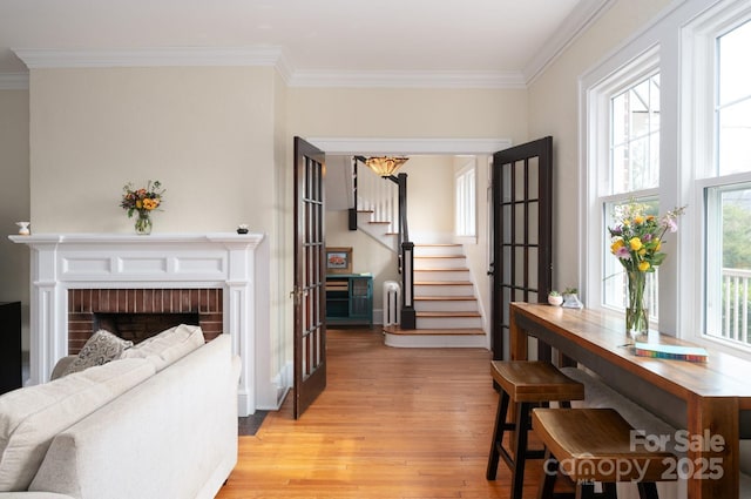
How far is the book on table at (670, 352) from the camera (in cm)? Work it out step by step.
Endpoints: (634, 348), (707, 355)
True span ≈ 27.9 cm
Apparent span = √((707 − 634)² + (355 − 348)²) = 73 px
Focal length ≈ 500 px
Depth = focal length × true span / apparent span = 500 × 27.9 / 73 = 191.1 cm
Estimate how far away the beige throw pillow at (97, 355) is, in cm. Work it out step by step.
Endpoints: (65, 370), (132, 345)
True span ≈ 30.7 cm
Apparent span = √((132 − 65)² + (370 − 345)²) = 72 px
Depth = focal length × true span / apparent span = 500 × 30.7 / 72 = 213.2 cm
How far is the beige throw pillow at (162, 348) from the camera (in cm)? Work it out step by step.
Endpoints: (128, 358), (196, 326)
True span ≈ 34.7 cm
Apparent span = √((196 − 128)² + (358 − 326)²) = 75 px
Depth = focal length × true span / apparent span = 500 × 34.7 / 75 = 231.3 cm
